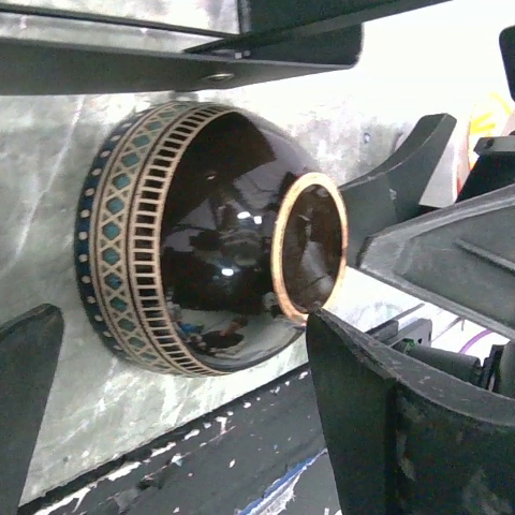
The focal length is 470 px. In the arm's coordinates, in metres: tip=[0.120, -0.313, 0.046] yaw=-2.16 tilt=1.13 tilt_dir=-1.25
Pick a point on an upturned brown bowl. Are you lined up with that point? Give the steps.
Upturned brown bowl: pixel (218, 248)
Going straight down, the gripper lands at: (181, 314)
Offset right in the picture ≈ -0.001 m
Offset up in the picture ≈ 0.022 m
Picture right, in the arm's axes = (cos(yaw), sin(yaw)) = (cos(-2.16), sin(-2.16)) = (-0.556, -0.831)
Picture up, in the arm's axes = (-sin(yaw), cos(yaw)) = (0.831, -0.556)
Move = offset right × picture right + offset up × picture up = -0.001 × (-0.556, -0.831) + 0.022 × (0.831, -0.556) = (0.019, -0.011) m
New position = tip + move = (0.120, -0.313) + (0.019, -0.011) = (0.139, -0.324) m
Distance to move = √(0.019² + (-0.011)²) = 0.022 m
Lined up (within 0.02 m)? 0.022 ≥ 0.02, so no
